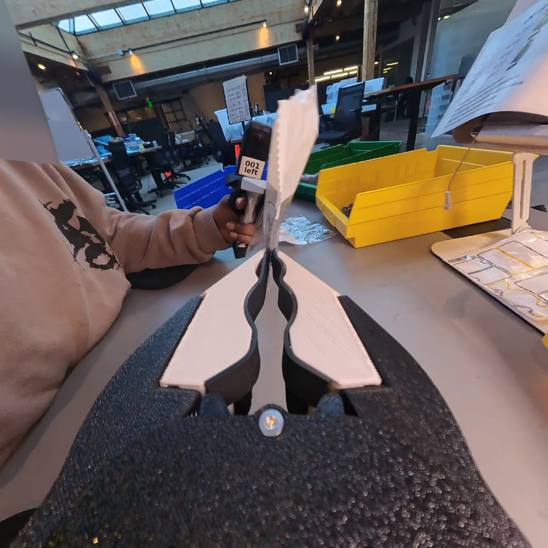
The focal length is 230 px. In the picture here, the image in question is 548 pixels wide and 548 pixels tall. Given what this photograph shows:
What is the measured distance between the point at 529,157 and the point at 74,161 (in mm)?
3765

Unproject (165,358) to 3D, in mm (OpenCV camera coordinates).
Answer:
(-33, 26, 70)

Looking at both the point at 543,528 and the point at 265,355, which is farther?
the point at 265,355

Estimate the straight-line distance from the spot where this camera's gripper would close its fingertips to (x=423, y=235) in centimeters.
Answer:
37.5

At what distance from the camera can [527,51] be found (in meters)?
0.22

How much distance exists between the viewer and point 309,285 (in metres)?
0.10

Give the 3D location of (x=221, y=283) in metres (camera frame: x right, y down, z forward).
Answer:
(-0.024, 0.004, 0.103)

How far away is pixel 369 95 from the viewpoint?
9.905 feet

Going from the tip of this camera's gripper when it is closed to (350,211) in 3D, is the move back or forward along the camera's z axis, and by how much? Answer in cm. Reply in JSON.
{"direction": "forward", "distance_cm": 31.5}

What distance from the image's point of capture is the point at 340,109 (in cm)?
345.2

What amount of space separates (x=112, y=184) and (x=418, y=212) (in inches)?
124.51

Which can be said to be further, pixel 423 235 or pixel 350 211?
pixel 350 211

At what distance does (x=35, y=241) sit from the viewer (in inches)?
10.52

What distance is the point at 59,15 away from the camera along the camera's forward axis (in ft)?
11.89

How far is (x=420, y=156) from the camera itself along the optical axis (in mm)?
518

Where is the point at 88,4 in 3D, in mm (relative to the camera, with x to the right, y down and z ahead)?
(-2905, -4217, 3597)

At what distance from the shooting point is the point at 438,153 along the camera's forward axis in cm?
51.6

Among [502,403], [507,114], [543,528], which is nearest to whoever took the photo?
[543,528]

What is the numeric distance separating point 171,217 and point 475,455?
0.49 metres

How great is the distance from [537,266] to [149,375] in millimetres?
414

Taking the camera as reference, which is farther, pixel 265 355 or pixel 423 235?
pixel 423 235

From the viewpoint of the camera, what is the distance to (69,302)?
0.959 feet

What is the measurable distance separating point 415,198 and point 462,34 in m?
6.10

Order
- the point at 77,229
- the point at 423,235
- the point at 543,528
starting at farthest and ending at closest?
the point at 423,235 > the point at 77,229 > the point at 543,528

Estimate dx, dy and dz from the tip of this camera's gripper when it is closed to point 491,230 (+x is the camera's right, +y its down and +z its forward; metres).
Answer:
(0.365, -0.058, 0.232)

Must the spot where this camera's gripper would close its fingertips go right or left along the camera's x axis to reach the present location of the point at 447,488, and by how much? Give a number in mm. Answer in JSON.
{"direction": "right", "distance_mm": 32}

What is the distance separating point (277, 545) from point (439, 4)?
7.20 metres
